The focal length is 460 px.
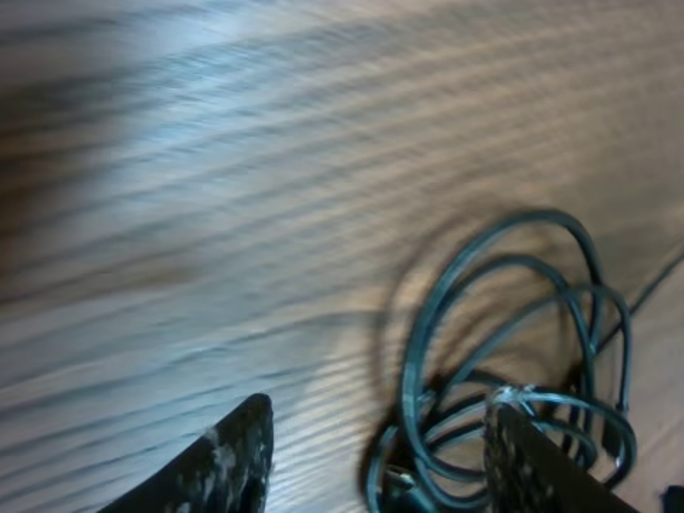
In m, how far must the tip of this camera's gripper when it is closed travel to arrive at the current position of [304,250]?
0.053

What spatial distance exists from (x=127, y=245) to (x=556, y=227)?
15.1 cm

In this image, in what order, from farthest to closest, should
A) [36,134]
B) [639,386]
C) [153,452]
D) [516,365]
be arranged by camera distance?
[639,386] → [516,365] → [153,452] → [36,134]

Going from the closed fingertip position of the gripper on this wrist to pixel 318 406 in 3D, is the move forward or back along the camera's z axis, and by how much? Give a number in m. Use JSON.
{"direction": "forward", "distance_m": 0.054}

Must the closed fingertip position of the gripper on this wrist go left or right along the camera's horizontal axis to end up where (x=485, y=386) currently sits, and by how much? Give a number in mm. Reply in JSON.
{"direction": "right", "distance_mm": 50}

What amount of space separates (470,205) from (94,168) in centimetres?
10.8

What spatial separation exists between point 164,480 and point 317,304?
78 mm

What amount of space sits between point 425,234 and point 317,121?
0.167 feet

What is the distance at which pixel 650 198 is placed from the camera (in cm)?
20.3

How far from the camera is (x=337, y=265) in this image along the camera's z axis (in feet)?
0.448

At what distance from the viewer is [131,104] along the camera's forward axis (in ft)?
0.335

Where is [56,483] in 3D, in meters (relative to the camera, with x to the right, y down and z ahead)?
(-0.069, 0.055, 0.118)

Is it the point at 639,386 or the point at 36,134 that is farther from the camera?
the point at 639,386

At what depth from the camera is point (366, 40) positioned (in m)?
0.121

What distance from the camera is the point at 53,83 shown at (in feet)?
0.313

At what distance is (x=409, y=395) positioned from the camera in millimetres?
160

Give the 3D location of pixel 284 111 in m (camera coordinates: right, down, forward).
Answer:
(-0.014, -0.036, 0.117)

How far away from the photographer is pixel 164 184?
4.31 inches

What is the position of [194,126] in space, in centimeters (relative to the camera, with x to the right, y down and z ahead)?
(-3.3, -3.0, 10.9)

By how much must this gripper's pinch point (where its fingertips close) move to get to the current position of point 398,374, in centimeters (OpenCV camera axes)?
(1.2, 0.7, 6.6)

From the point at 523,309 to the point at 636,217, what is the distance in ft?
0.252

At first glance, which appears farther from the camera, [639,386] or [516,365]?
[639,386]

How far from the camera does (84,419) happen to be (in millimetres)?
117

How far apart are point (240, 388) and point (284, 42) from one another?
9.2 cm

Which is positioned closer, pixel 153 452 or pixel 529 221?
pixel 153 452

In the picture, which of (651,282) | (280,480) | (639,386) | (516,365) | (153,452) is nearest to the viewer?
(153,452)

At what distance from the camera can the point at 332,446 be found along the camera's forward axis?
0.156 meters
